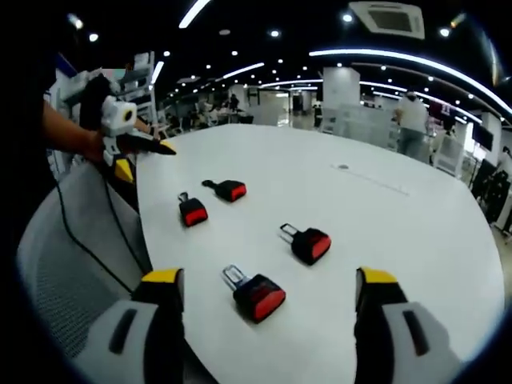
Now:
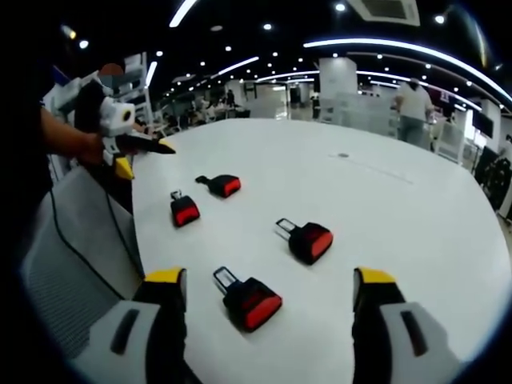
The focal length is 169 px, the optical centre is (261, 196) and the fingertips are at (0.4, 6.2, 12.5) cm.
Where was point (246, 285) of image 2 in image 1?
[254, 280]
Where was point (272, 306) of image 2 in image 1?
[277, 299]
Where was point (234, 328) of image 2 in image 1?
[242, 320]
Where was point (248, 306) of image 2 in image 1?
[256, 299]
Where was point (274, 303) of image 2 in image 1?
[278, 297]
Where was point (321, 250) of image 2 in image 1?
[320, 253]
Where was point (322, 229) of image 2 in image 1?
[321, 234]
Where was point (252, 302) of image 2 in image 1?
[259, 296]
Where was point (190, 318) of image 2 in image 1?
[197, 313]
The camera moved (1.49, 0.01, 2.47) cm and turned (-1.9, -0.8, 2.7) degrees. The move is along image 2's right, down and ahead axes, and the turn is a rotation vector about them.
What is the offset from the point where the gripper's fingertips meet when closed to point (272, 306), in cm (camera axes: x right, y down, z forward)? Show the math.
In image 1: (277, 299)
Lens distortion: too large to triangulate
Estimated depth: about 14.3 cm
Right of the camera: about 1.1 cm
Down from the camera: about 11.0 cm
From the fingertips = (right, down, depth) - fingertips = (1.1, 11.0, 14.3) - (0.4, 6.2, 12.5) = (0.7, 4.8, 1.8) cm
Between the fingers? no
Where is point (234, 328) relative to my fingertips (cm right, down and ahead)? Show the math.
In image 1: (242, 320)
Lens distortion: too large to triangulate
Estimated depth: about 13.7 cm
Right of the camera: about -2.8 cm
Down from the camera: about 13.9 cm
From the fingertips = (right, down, depth) - fingertips = (-2.8, 13.9, 13.7) - (0.4, 6.2, 12.5) = (-3.2, 7.7, 1.2) cm
Between the fingers? no
